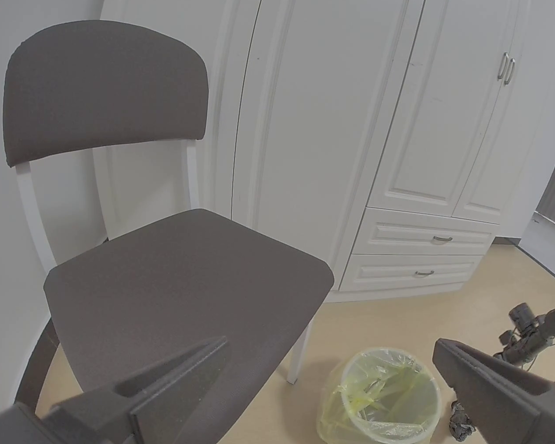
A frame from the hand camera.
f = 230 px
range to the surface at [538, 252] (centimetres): 151.3
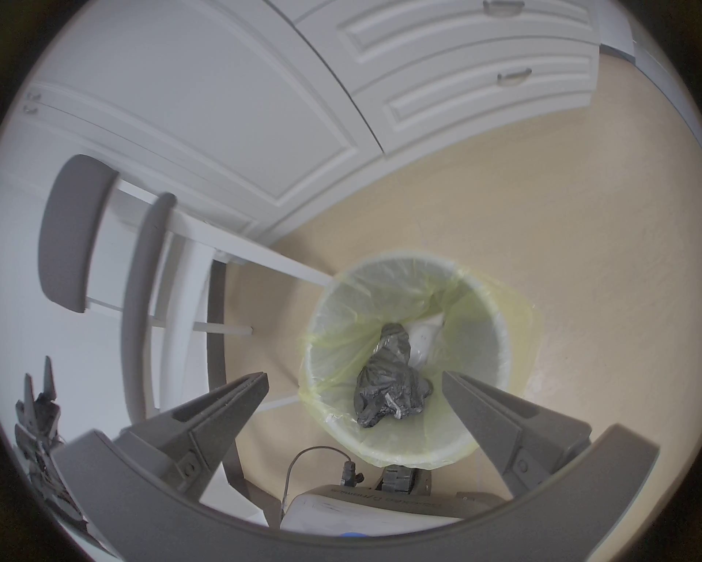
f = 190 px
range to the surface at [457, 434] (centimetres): 12.6
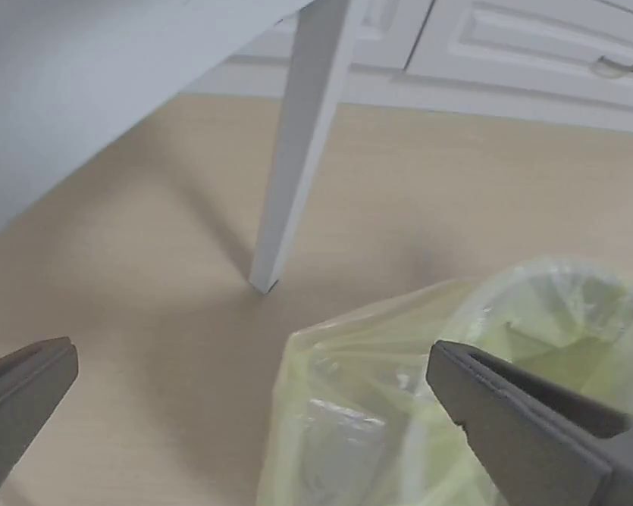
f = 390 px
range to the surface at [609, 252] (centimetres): 57.7
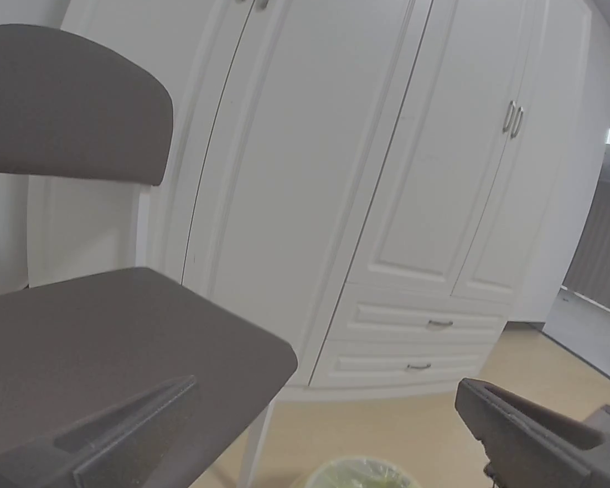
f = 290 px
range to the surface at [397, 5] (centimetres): 54.6
